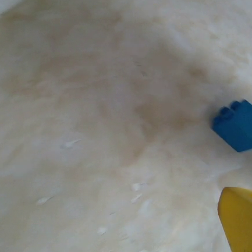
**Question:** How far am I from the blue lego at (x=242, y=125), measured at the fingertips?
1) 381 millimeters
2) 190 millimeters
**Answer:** 2) 190 millimeters

